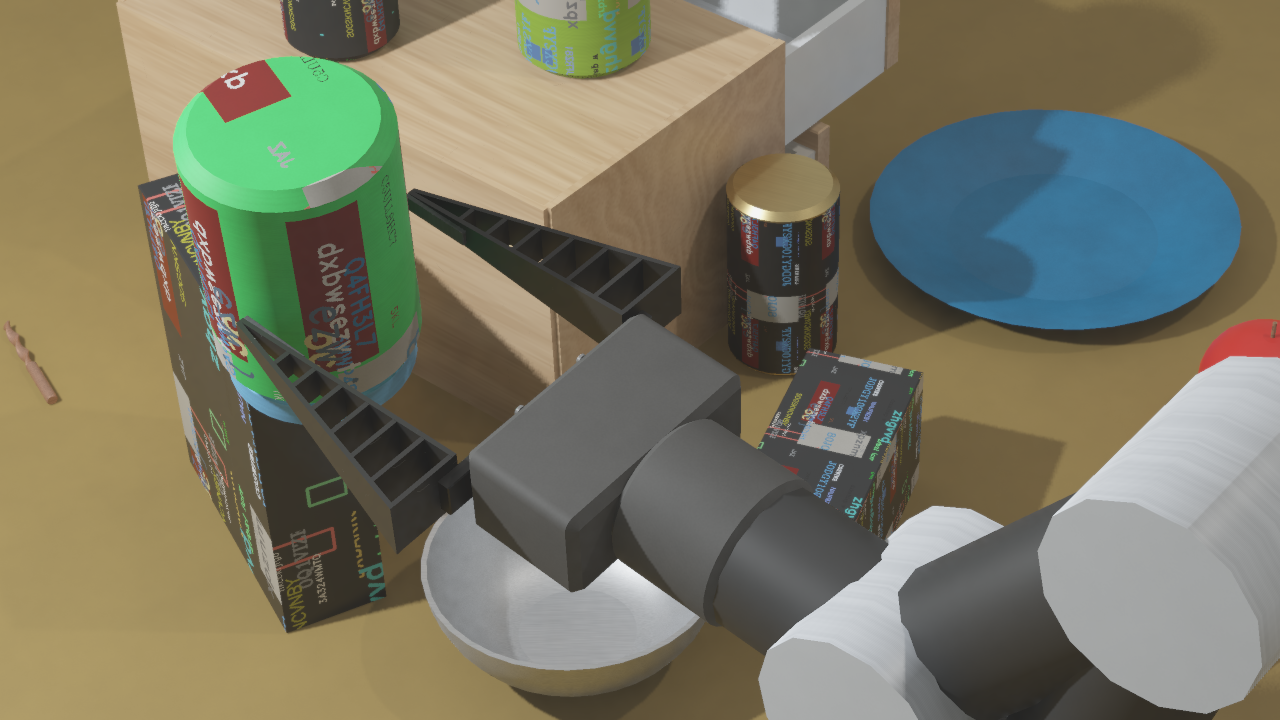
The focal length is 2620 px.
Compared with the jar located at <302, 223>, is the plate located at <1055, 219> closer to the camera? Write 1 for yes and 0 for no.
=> 0
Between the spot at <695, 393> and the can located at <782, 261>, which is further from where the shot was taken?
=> the can located at <782, 261>
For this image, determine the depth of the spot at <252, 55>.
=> 1.54 m
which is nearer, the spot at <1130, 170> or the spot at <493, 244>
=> the spot at <493, 244>
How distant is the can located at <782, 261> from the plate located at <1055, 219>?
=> 0.25 m
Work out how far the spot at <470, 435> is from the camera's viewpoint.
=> 1.54 m
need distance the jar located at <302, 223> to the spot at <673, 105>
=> 0.51 m
